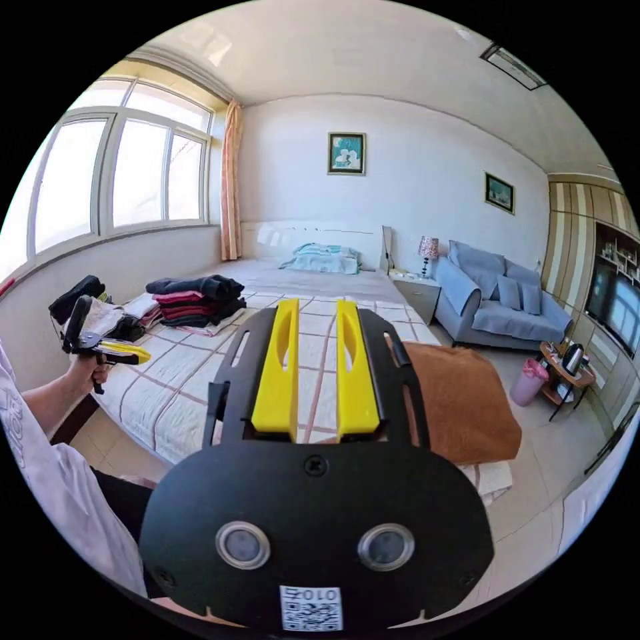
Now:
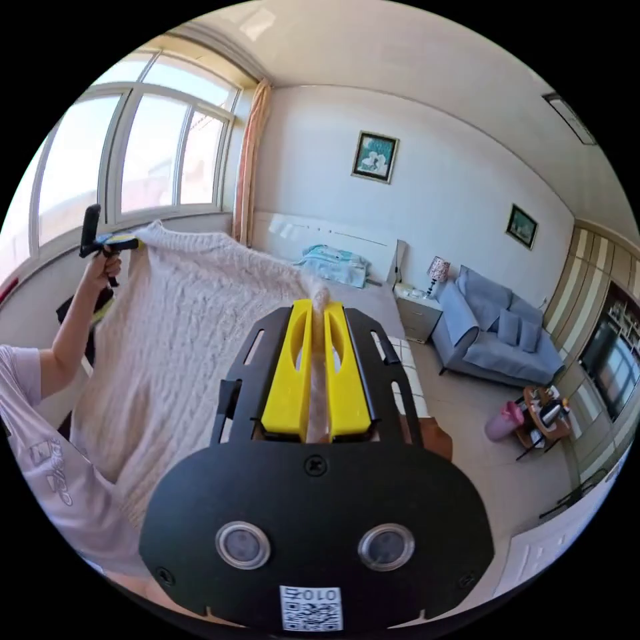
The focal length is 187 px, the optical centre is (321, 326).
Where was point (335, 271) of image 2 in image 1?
[326, 263]
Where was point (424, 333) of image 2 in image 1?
[427, 313]
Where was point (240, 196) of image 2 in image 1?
[225, 209]
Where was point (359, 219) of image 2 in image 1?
[341, 213]
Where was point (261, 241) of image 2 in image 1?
[250, 249]
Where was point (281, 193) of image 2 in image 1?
[264, 201]
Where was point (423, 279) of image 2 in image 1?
[415, 260]
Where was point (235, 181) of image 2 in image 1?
[218, 196]
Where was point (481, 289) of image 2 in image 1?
[474, 260]
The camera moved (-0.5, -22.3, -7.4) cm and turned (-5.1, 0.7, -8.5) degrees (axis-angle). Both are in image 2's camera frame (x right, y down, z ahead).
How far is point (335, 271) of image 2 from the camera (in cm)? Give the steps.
Match in image 1: (326, 263)
Lens distortion: small
With the camera's turn undone = (326, 263) rotated by (5.1, -0.7, 8.5) degrees = (335, 245)
Disparity in y = 245 − 271 = -26 px
Pixels from centre = 245 − 326 = -81 px
Depth = (focal length × move down − pixels from centre × move ahead) / disparity = (187 × (-22.3) − (-81) × (-7.4)) / (-26) = (-4170.1 − 599.4) / (-26) = -4769.5 / (-26) = 183.4 cm
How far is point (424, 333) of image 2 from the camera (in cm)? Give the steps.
Match in image 1: (427, 313)
Lens distortion: too large to triangulate
Depth by eye ≈ 206.2 cm
